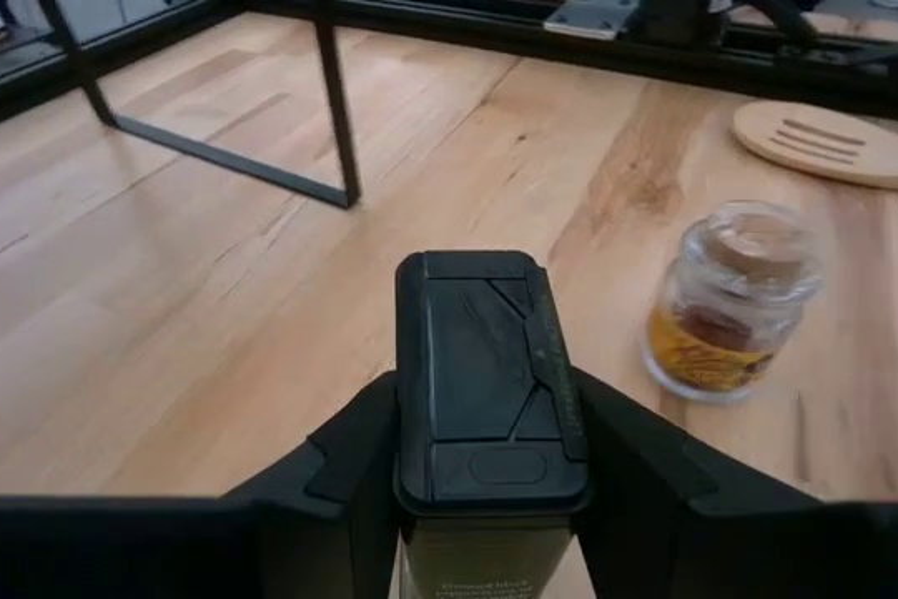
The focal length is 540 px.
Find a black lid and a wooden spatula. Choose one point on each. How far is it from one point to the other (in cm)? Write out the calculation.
Black lid: pixel (414, 436), depth ≈ 8.5 cm
Wooden spatula: pixel (827, 140), depth ≈ 29.3 cm
Difference in the image plane ≈ 24.7 cm
Depth difference = 29.3 − 8.5 = 20.8 cm
Total distance = √(difference in the image plane² + depth difference²) = √(24.7² + 20.8²) = 32.3 cm
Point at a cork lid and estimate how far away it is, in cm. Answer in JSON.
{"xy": [760, 243], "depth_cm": 15.2}
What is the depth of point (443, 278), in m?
0.11
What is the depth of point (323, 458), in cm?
7.0
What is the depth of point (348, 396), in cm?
19.0
